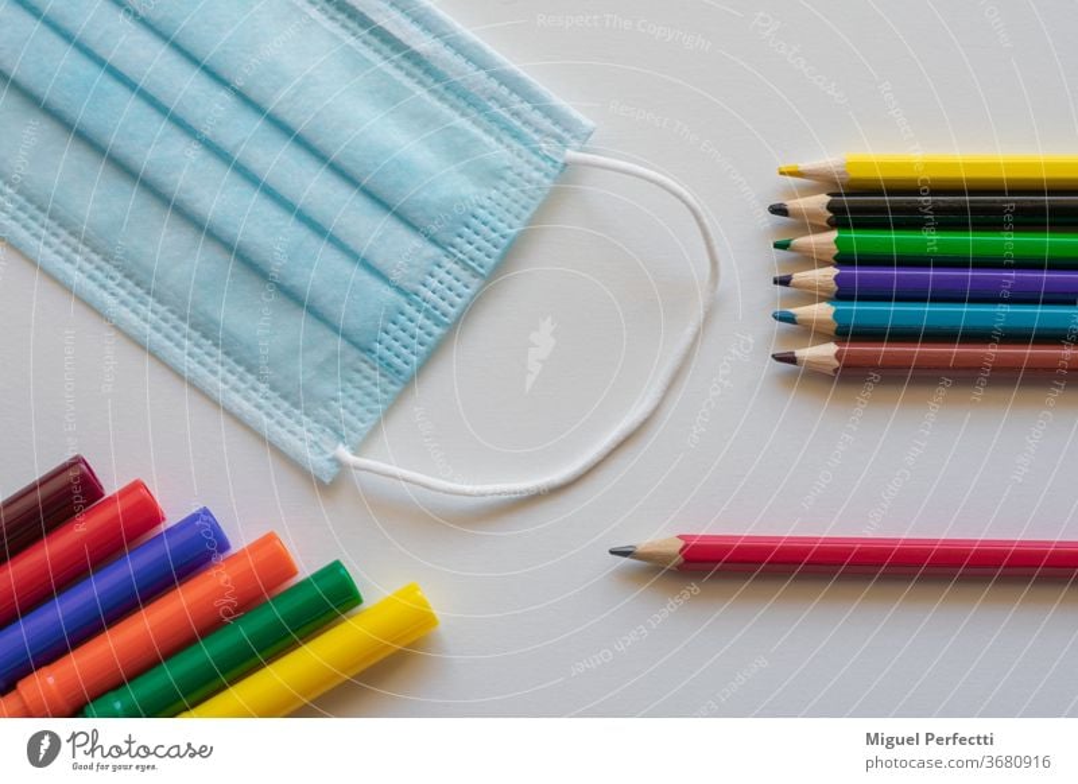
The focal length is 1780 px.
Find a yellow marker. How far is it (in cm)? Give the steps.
Location: (326, 659)
Edges: (181, 715), (429, 605)
Size in pixels = √((429 - 181)² + (715 - 605)²) = 271 px
Physical size ≈ 5.7 cm
Distance from the camera = focal length × physical size / size in pixels = 1780 × 5.7 / 271 = 37.4 cm
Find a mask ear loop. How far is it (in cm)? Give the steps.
Location: (632, 416)
Edges: (470, 495), (705, 220)
Size in pixels = √((705 - 470)² + (495 - 220)²) = 362 px
Physical size ≈ 7.8 cm
Distance from the camera = focal length × physical size / size in pixels = 1780 × 7.8 / 362 = 38.4 cm
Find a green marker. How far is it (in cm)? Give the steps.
Location: (233, 649)
Edges: (90, 717), (352, 582)
Size in pixels = √((352 - 90)² + (717 - 582)²) = 295 px
Physical size ≈ 6.2 cm
Distance from the camera = focal length × physical size / size in pixels = 1780 × 6.2 / 295 = 37.4 cm
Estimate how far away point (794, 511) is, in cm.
38.3
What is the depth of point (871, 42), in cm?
39.2
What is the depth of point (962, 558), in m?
0.379
